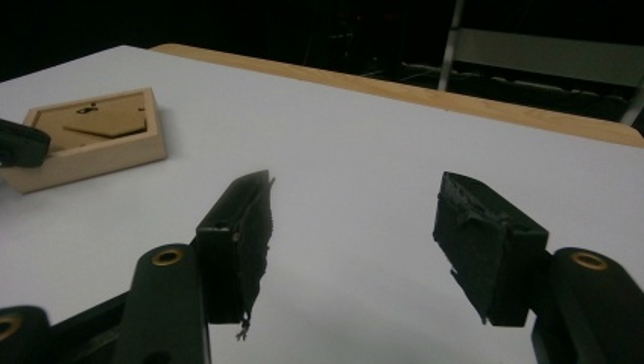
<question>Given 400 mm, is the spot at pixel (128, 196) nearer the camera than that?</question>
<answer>yes</answer>
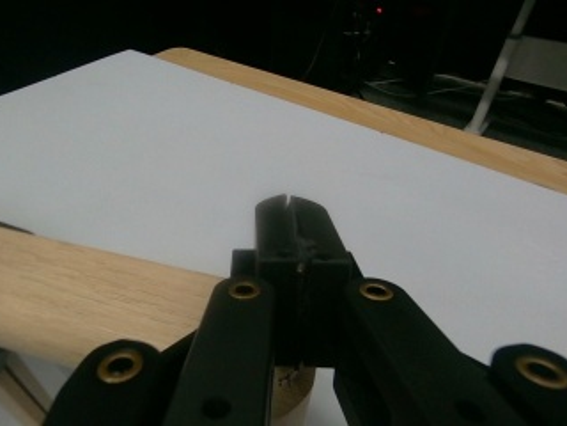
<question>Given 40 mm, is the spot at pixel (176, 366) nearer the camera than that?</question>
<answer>no</answer>
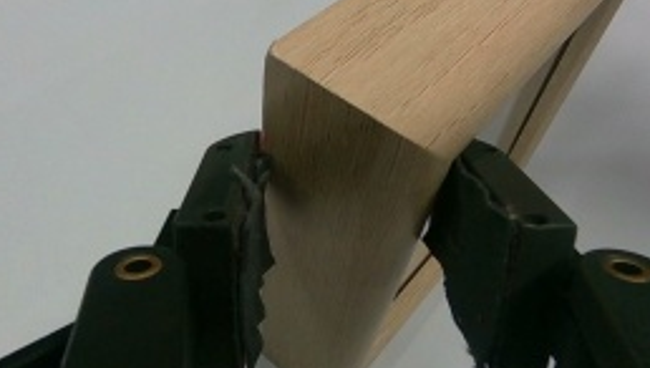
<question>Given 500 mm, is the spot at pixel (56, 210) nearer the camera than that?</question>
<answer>yes</answer>
